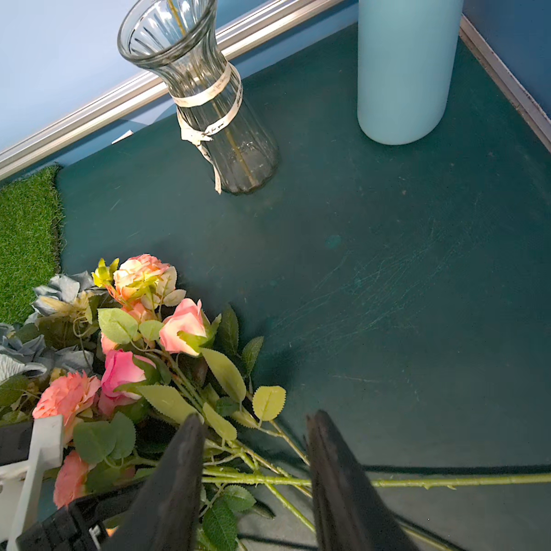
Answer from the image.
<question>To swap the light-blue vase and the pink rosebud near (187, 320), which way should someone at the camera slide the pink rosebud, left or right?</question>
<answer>Right.</answer>
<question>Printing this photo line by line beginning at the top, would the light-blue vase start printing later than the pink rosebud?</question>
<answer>No.</answer>
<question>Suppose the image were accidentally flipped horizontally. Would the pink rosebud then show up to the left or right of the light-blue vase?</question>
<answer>Right.</answer>
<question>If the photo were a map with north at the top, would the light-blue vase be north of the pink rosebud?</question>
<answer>Yes.</answer>
